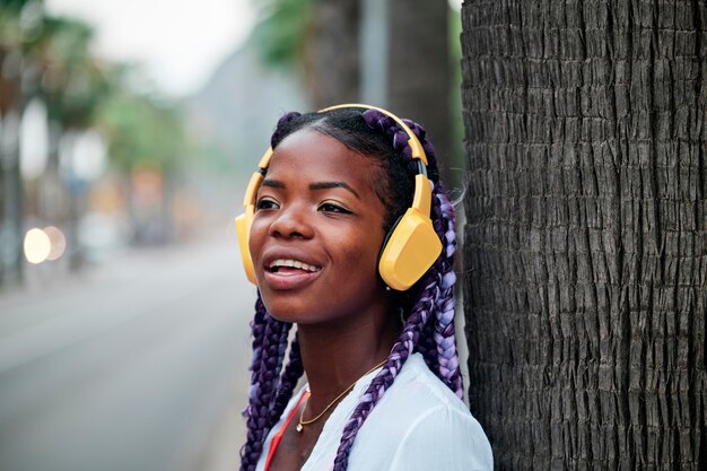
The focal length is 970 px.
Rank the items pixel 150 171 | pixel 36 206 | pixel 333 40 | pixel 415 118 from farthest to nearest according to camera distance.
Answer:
pixel 150 171 > pixel 36 206 > pixel 333 40 > pixel 415 118

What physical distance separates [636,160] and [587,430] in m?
0.59

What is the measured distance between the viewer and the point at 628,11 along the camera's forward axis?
6.84 ft

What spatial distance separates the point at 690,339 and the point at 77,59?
3665cm

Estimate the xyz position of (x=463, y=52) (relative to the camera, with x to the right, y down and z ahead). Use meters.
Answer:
(0.27, -0.45, 2.39)

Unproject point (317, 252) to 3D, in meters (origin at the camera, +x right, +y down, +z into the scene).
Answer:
(-0.07, 0.04, 2.02)

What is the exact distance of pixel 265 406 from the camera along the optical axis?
248 cm

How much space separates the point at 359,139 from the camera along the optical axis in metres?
2.10

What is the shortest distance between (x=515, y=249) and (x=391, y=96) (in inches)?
246

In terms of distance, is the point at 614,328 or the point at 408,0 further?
the point at 408,0

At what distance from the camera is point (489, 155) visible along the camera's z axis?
2.27 metres

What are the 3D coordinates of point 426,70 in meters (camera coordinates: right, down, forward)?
(0.62, -1.41, 8.32)

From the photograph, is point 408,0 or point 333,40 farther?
point 333,40

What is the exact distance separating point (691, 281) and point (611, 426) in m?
0.35

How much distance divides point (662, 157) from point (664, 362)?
0.44 metres

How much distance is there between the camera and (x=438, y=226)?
2.18 meters

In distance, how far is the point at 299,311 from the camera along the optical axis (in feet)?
6.72

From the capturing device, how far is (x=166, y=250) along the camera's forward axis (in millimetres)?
64250

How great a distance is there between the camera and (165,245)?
6556cm

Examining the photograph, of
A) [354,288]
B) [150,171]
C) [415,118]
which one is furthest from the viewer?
[150,171]

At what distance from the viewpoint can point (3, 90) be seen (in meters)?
30.0

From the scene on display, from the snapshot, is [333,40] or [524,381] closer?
[524,381]

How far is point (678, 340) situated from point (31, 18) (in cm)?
3072
